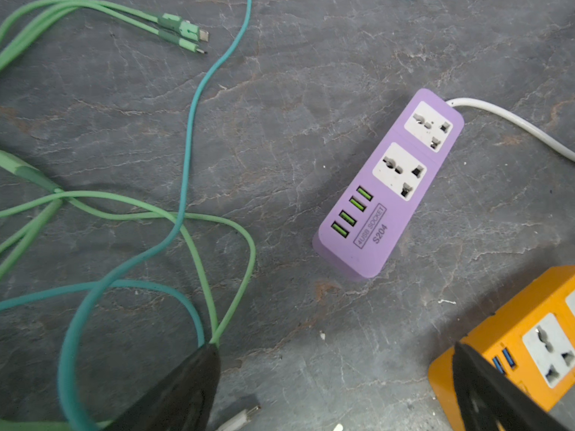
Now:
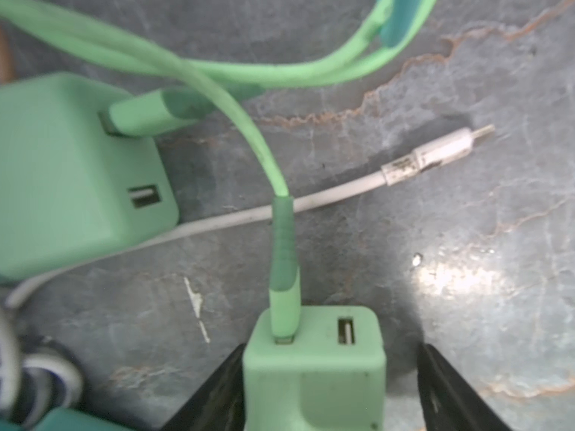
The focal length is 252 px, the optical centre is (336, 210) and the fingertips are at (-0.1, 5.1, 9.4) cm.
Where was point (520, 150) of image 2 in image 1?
[284, 407]
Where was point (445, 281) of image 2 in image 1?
out of view
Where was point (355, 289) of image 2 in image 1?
out of view
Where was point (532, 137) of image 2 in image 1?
[288, 398]
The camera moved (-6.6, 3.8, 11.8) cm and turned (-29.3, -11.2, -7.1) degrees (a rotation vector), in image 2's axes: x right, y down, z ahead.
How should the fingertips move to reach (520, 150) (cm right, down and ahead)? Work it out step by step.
Same point in image 1: (284, 407)
Lens distortion: small
Without the rotation = (284, 407) rotated by (29.3, 11.2, 7.1) degrees = (328, 243)
Shift in x = 328 − 520 = -192 px
Pixels from centre = 328 − 336 = -8 px
Depth = (focal length × move right − pixels from centre × move ahead) / shift = (252 × (-6.6) − (-8) × 11.8) / (-192) = (-1663.2 − (-94.4)) / (-192) = -1568.8 / (-192) = 8.2 cm
Right of the camera ≈ 6.0 cm
Down from the camera ≈ -1.8 cm
Offset = (right, down, depth) − fingertips = (6.0, -1.8, 8.2) − (-0.1, 5.1, 9.4) = (6.1, -6.9, -1.2) cm
Would the fingertips close on that exact spot? no
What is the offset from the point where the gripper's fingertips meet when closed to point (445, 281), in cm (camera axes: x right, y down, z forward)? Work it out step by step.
Same point in image 1: out of view, so can't triangulate
Estimated depth ≈ 9.1 cm
Right of the camera ≈ 4.0 cm
Down from the camera ≈ 2.4 cm
Offset = (right, down, depth) − fingertips = (4.0, 2.4, 9.1) − (-0.1, 5.1, 9.4) = (4.1, -2.7, -0.3) cm
Would the fingertips close on that exact spot? no
